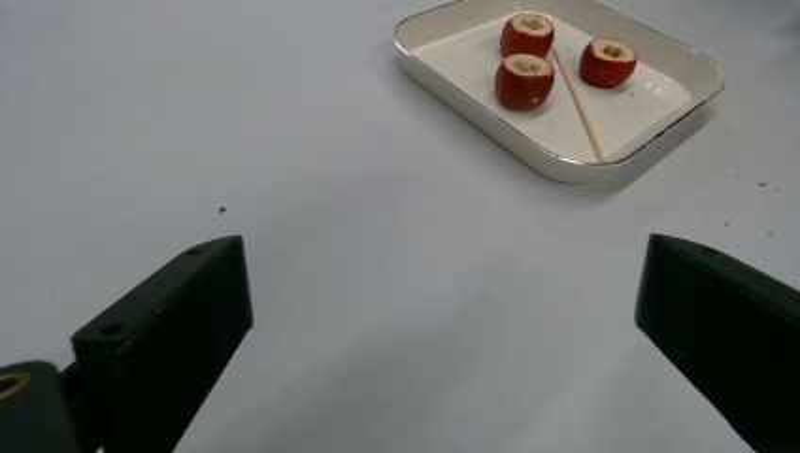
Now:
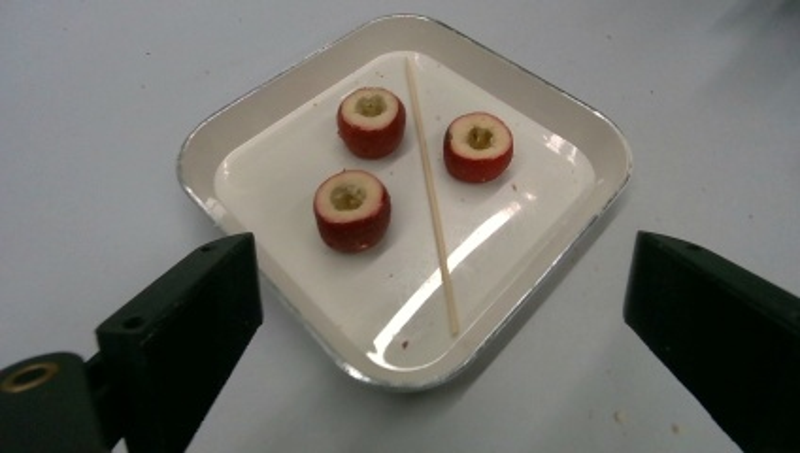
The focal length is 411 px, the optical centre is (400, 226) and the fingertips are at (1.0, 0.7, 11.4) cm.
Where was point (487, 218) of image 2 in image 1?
[614, 108]
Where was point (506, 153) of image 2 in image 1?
[633, 62]
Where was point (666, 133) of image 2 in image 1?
[741, 82]
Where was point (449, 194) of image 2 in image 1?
[584, 91]
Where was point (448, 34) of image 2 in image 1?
out of view
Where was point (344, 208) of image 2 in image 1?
[524, 70]
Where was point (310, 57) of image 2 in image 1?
out of view
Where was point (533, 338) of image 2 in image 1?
[657, 177]
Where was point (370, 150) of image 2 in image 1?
[530, 52]
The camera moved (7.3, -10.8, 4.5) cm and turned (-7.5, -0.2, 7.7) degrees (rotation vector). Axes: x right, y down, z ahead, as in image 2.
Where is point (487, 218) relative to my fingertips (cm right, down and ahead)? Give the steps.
In image 1: (614, 108)
Lens distortion: small
With the camera's turn undone = (614, 108) rotated by (7.5, 0.2, -7.7) degrees = (605, 17)
Disparity in y = 17 - 218 = -201 px
Pixels from centre = 17 - 226 = -209 px
Depth = (focal length * move down - pixels from centre * move ahead) / disparity = (411 * (-10.8) - (-209) * 4.5) / (-201) = (-4438.8 - (-940.5)) / (-201) = -3498.3 / (-201) = 17.4 cm
Right of the camera = (x - centre x) * depth / focal length = (487 - 400) * 17.4 / 411 = 3.7 cm
Down from the camera = (y - centre y) * depth / focal length = (218 - 226) * 17.4 / 411 = -0.3 cm
From the fingertips = (right, down, depth) - fingertips = (3.7, -0.3, 17.4) - (1.0, 0.7, 11.4) = (2.7, -1.0, 6.0) cm
Between the fingers? no
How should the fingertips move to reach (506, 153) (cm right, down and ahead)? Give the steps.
In image 1: (633, 62)
Lens distortion: small
With the camera's turn undone = (633, 62) rotated by (7.5, 0.2, -7.7) degrees = (622, -38)
Disparity in y = -38 - 153 = -191 px
Pixels from centre = -38 - 226 = -264 px
Depth = (focal length * move down - pixels from centre * move ahead) / disparity = (411 * (-10.8) - (-264) * 4.5) / (-191) = (-4438.8 - (-1188)) / (-191) = -3250.8 / (-191) = 17.0 cm
Right of the camera = (x - centre x) * depth / focal length = (506 - 400) * 17.0 / 411 = 4.4 cm
Down from the camera = (y - centre y) * depth / focal length = (153 - 226) * 17.0 / 411 = -3.0 cm
From the fingertips = (right, down, depth) - fingertips = (4.4, -3.0, 17.0) - (1.0, 0.7, 11.4) = (3.4, -3.7, 5.6) cm
Between the fingers? no
